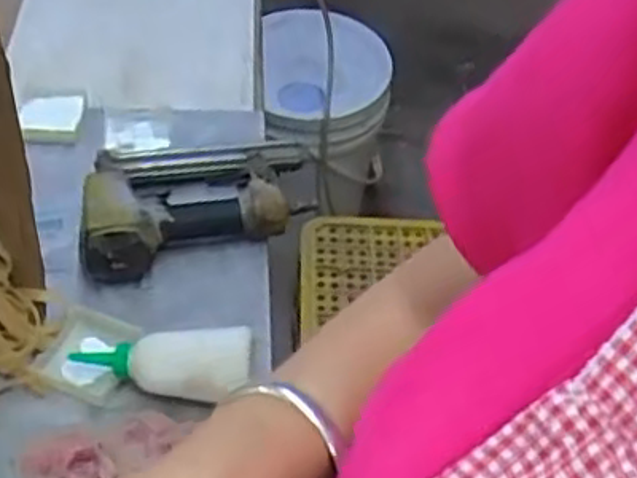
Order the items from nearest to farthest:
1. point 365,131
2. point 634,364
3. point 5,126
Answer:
point 634,364, point 5,126, point 365,131

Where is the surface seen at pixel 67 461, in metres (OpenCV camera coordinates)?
(-0.194, 0.172, 0.689)

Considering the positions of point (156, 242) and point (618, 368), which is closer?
point (618, 368)

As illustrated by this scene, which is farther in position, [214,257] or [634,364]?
[214,257]

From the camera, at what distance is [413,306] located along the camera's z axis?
34.4cm

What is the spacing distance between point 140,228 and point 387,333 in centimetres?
50.8

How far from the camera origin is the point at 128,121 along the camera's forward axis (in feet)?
3.177

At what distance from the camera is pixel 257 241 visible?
0.864 m

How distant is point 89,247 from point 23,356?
4.26 inches

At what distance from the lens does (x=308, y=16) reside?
159.2 cm

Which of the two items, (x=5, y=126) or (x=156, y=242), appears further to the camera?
(x=156, y=242)

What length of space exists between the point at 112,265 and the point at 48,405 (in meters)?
0.136

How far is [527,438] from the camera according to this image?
204mm

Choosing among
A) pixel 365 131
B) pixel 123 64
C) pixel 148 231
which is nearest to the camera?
pixel 148 231

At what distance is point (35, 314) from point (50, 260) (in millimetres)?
83

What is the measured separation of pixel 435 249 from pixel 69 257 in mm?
546

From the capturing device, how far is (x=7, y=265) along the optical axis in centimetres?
74.7

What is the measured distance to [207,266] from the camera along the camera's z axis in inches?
33.77

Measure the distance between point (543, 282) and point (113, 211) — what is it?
61.7cm

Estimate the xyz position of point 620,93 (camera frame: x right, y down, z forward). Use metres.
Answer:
(0.085, -0.041, 0.251)

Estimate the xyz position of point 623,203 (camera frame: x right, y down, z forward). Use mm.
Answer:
(75, -9, 222)

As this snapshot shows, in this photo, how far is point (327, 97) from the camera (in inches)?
56.23

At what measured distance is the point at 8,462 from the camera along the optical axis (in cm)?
69.9
